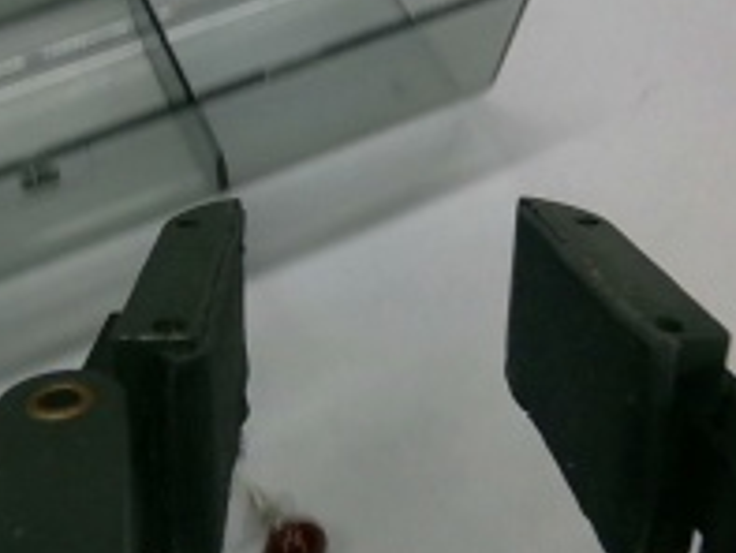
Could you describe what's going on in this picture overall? Two dark gripper jaws reach in from the left and right edges, held open over a pale surface. Behind them is a clear plastic container with dividing walls, cut off by the top left of the frame. A small, dark red, rounded object with a pale, thin piece attached sits near the bottom edge.
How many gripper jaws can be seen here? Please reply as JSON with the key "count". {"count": 2}
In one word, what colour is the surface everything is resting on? White
Could you estimate how far point (323, 84) is from the camera, in inches? Round it. Say it as you would aloud. Five inches
